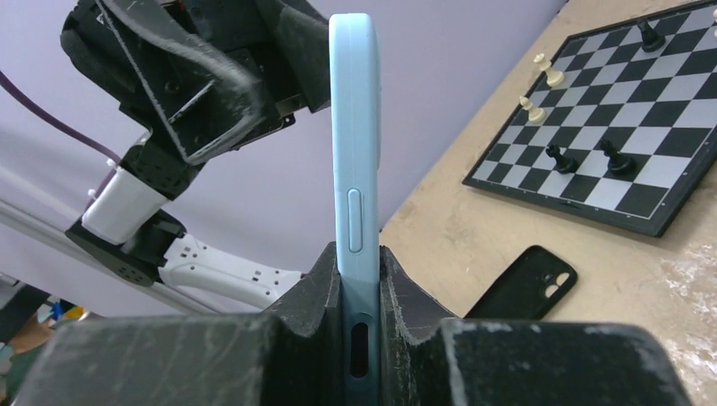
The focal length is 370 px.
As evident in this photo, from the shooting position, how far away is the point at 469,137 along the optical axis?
728mm

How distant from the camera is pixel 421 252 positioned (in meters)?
0.631

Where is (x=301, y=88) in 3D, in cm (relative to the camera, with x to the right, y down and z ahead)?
(-3.7, -7.0, 21.4)

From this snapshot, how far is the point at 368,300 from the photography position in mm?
103

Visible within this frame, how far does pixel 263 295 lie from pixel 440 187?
384mm

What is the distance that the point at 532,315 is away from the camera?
39.0 cm

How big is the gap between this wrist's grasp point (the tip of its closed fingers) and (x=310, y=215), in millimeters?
668

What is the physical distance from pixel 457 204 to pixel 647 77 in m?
0.304

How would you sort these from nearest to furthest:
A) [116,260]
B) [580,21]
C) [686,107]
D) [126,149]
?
[686,107] < [116,260] < [580,21] < [126,149]

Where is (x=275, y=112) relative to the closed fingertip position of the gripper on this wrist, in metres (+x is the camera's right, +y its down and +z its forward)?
(-0.035, -0.065, 0.002)

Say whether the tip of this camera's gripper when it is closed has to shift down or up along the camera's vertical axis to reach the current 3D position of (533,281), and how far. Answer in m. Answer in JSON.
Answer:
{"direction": "down", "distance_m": 0.058}

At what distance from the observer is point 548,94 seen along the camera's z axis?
57.2 cm

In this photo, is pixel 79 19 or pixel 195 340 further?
pixel 79 19

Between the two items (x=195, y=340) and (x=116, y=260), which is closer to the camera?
(x=195, y=340)

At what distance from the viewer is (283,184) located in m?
0.770

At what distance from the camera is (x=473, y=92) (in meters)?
0.808

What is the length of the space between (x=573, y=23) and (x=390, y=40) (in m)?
0.343

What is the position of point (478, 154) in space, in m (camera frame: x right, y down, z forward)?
(0.206, -0.098, 0.670)

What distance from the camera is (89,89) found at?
0.673m

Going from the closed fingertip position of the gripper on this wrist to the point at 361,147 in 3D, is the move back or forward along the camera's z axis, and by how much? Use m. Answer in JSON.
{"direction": "back", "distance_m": 0.052}

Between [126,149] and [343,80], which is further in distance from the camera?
[126,149]

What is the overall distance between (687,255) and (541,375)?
1.286 feet

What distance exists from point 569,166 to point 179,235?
0.525 metres

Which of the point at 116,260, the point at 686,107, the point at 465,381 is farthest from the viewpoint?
the point at 116,260

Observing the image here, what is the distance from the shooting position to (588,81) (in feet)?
1.694

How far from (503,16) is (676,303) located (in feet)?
2.220

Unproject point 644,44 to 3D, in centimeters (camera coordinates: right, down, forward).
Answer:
(35.8, -20.9, 46.4)
